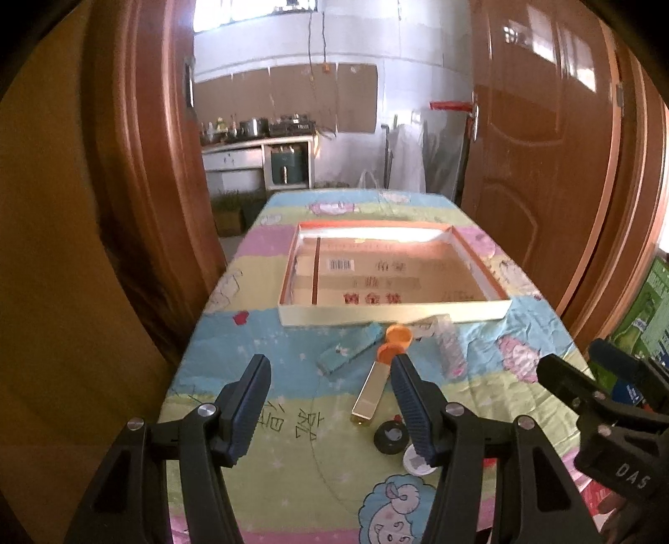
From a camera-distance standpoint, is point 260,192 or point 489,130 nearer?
point 489,130

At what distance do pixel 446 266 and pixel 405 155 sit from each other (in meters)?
1.282

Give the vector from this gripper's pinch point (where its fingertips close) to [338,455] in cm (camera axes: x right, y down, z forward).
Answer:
(0.6, 9.9, 5.1)

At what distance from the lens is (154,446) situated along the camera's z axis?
2.23 inches

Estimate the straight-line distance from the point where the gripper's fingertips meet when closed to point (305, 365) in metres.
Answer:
0.133

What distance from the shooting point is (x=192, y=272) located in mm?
309

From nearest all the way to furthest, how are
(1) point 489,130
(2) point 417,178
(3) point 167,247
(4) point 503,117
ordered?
(3) point 167,247 → (4) point 503,117 → (1) point 489,130 → (2) point 417,178

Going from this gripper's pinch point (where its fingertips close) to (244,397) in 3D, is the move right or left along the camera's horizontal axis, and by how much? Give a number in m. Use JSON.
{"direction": "left", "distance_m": 0.031}

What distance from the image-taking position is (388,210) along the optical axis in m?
0.586

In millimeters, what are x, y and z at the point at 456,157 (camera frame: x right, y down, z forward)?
(757, -814, 1268)

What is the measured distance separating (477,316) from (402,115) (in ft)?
7.148

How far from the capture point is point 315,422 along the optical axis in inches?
8.10

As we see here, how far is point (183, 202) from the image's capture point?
0.269m

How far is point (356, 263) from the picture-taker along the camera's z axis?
1.267 ft

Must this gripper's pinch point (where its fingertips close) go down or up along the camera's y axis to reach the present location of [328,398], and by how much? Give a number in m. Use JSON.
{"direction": "down", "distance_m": 0.064}

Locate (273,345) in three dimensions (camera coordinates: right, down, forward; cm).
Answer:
(-6.4, 5.9, 27.3)

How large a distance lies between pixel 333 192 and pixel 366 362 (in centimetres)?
58.3

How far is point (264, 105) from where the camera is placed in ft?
5.534

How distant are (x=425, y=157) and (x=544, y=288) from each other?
55.10 inches

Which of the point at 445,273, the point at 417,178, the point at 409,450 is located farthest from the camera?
the point at 417,178

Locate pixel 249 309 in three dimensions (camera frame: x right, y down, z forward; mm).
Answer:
(-106, 22, 318)

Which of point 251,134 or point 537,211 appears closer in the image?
point 537,211

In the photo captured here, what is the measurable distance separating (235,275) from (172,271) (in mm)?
118

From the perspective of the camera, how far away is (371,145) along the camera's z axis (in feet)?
6.290

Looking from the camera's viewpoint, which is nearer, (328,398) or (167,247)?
(328,398)

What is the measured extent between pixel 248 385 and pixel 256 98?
92.73 inches

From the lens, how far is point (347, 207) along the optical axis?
0.605 metres
